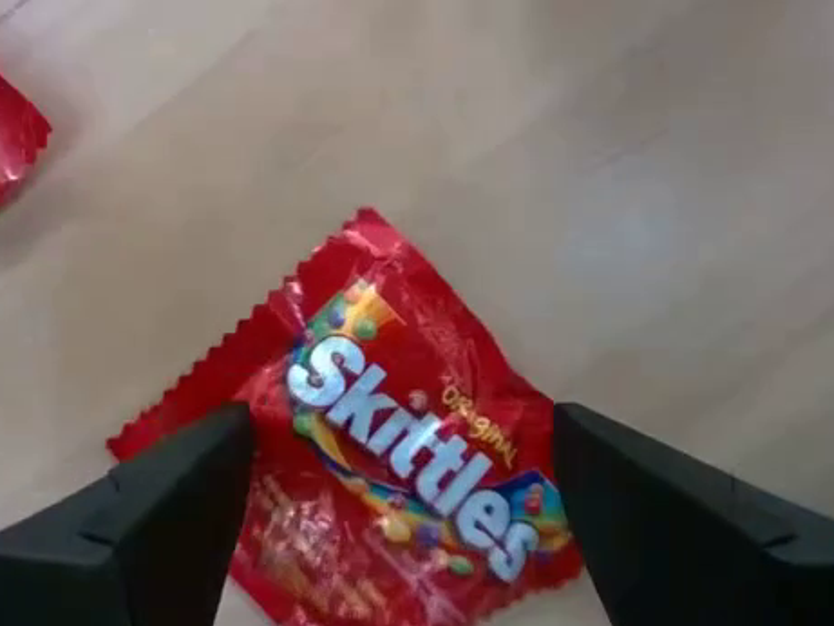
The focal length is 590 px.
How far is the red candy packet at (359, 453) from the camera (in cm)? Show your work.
True size ≈ 7.4 cm
Edge pixels: (239, 324), (501, 606)
Size in pixels = sqrt((501 - 239)^2 + (606 - 324)^2) = 385 px
Depth = focal length * true size / size in pixels = 590 * 7.4 / 385 = 11.3 cm
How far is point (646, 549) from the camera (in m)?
0.079
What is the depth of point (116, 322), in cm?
11.3
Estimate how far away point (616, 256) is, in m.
0.112
